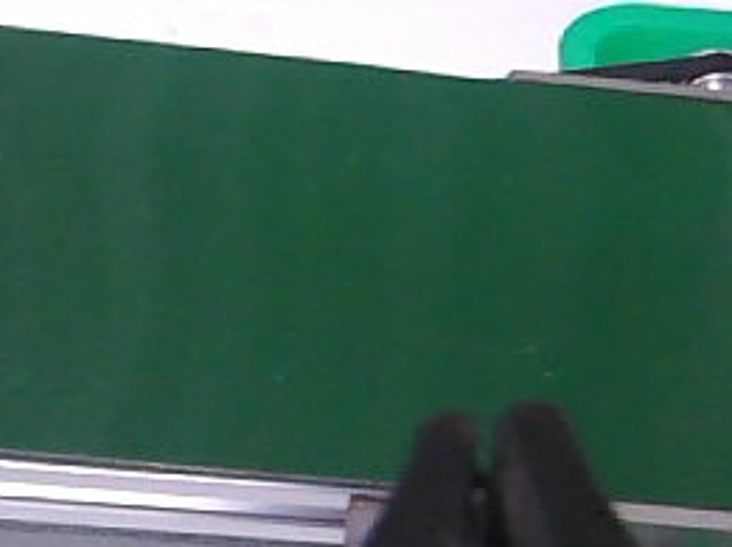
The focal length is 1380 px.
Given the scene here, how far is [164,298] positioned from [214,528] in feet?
0.191

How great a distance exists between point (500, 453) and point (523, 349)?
0.230 m

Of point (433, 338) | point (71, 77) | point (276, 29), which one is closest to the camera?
point (433, 338)

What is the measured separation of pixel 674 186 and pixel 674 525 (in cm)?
11.2

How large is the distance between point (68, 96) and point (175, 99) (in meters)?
0.028

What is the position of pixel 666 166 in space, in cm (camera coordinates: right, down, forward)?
(8.4, -3.0, 38.3)

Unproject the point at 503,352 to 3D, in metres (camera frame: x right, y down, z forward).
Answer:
(0.033, 0.019, 0.332)

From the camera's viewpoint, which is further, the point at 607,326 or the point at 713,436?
the point at 607,326

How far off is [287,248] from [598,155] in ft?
0.312

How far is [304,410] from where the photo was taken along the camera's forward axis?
0.316m

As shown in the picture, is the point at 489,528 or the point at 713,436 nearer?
the point at 489,528

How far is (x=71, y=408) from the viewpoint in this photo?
0.313 m

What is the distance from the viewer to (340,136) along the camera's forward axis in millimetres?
383

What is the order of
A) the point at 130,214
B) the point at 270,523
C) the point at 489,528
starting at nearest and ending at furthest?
the point at 489,528 → the point at 270,523 → the point at 130,214

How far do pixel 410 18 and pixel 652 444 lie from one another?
0.901 feet

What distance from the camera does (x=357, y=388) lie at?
0.321m

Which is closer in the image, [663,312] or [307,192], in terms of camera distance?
[663,312]

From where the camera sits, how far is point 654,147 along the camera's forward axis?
0.389m

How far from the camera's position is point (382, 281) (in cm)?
34.6

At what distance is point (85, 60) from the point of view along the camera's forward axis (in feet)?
1.306

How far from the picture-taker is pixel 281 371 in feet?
1.061

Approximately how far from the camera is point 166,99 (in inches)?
15.32

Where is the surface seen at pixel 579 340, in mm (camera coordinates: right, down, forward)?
(52, 16, 335)
